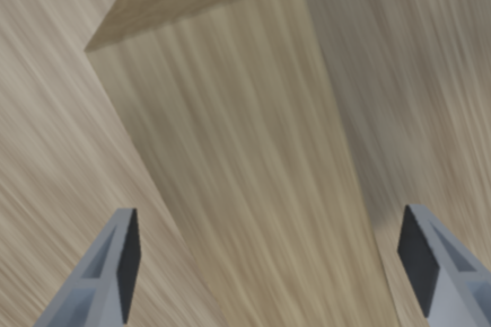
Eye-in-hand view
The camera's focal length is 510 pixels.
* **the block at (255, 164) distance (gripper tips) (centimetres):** 3
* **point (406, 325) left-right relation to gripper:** right
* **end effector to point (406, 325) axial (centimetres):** 5
